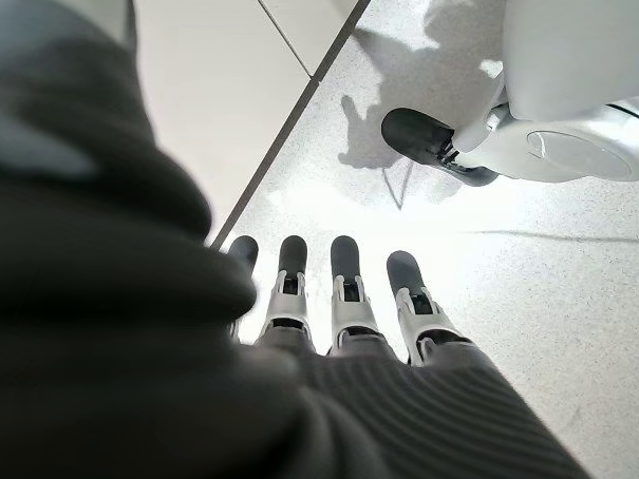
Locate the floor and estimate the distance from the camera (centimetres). 525,260, 49.6 centimetres
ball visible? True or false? false
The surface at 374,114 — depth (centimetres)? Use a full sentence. The z-distance from the camera to the surface at 374,114 is 52.1 centimetres.
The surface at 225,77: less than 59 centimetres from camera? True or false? true
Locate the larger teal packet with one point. The camera can't see the larger teal packet from here.
